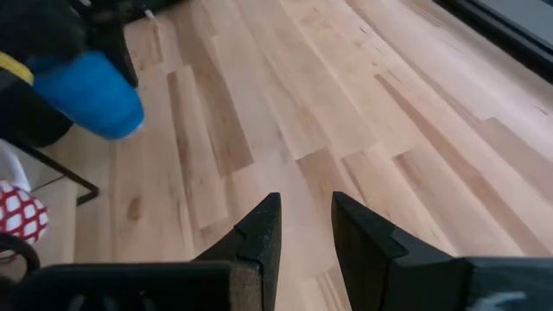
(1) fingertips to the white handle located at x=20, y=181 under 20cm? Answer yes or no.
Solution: no
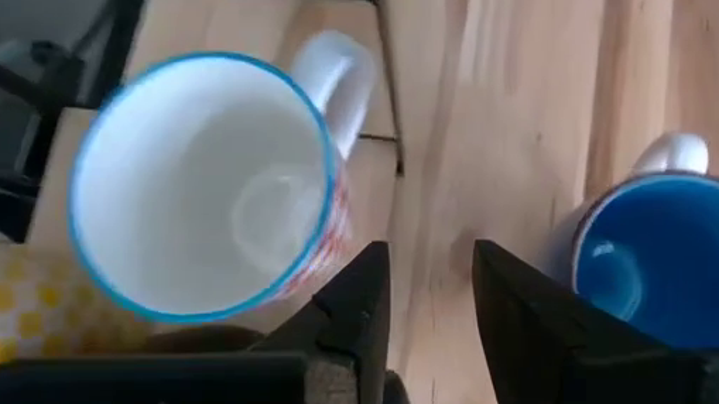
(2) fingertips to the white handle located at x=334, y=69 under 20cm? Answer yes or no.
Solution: yes
